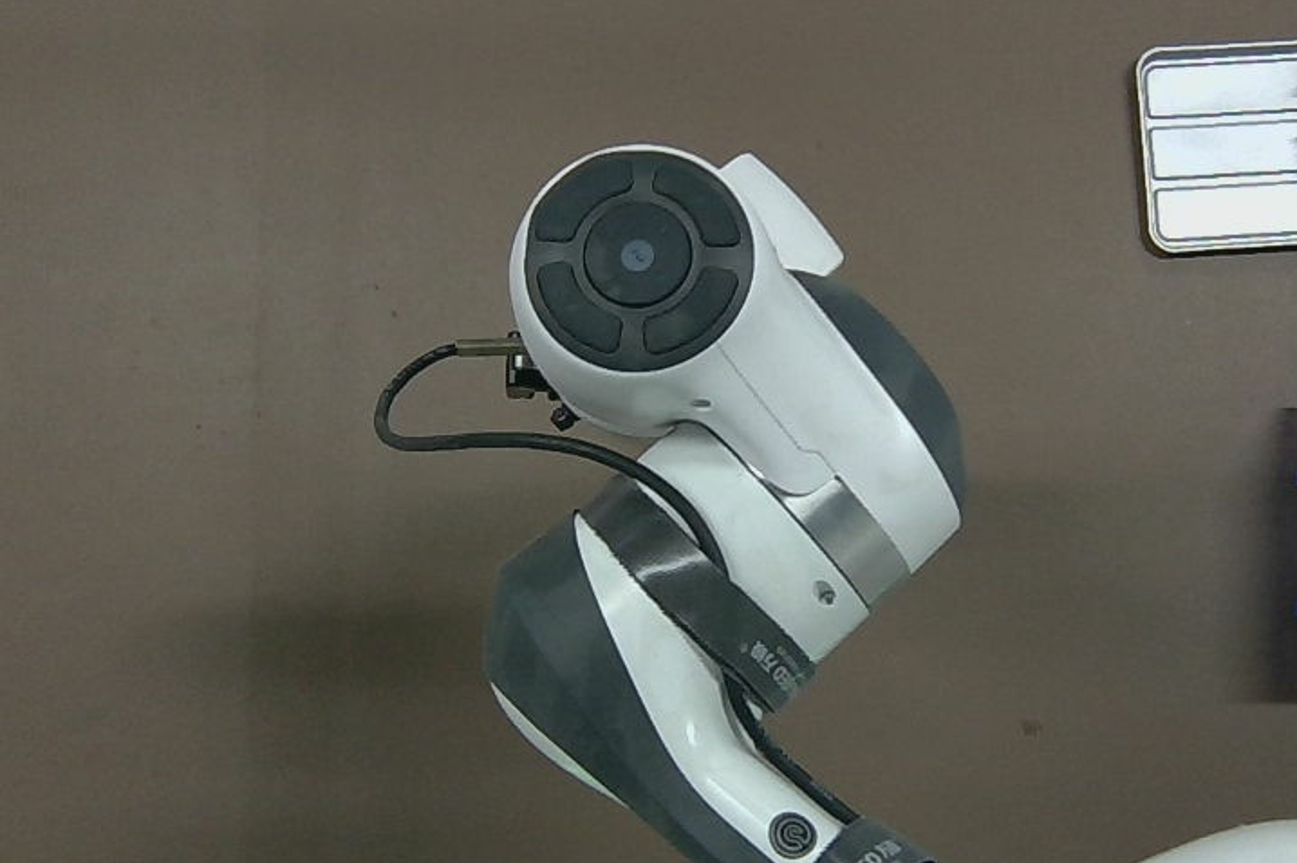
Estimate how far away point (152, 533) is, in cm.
84.1
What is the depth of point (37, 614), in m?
0.84
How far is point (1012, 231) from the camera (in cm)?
86.9
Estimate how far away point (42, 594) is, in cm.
84.3
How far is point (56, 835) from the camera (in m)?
0.82
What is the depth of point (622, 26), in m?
0.88
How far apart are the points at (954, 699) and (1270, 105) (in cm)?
47.4
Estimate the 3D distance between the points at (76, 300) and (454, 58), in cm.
30.8
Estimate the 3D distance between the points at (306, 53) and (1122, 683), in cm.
72.1
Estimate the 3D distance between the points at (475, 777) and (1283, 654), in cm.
55.5
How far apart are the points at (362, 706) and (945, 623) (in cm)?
40.0
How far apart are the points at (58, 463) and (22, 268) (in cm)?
13.8
